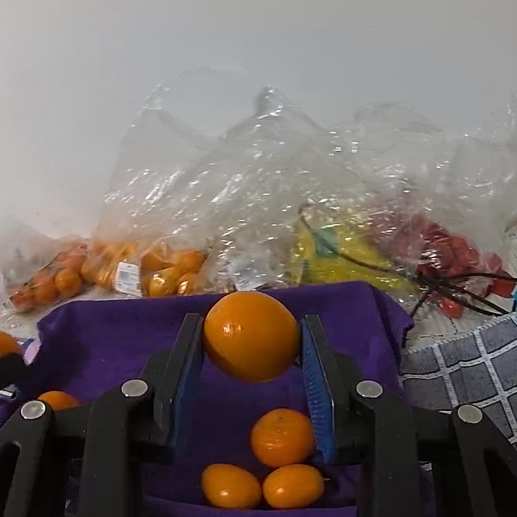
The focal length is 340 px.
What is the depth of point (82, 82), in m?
0.383
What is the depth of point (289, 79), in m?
0.363
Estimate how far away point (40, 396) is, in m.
0.232
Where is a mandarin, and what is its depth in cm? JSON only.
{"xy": [282, 437], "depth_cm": 18.8}
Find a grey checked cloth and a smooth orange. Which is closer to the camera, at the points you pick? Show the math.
Grey checked cloth: at (495, 393), depth ≈ 19.2 cm
Smooth orange: at (251, 336), depth ≈ 10.3 cm
Depths: 10.3 < 19.2
Closer to the camera: smooth orange
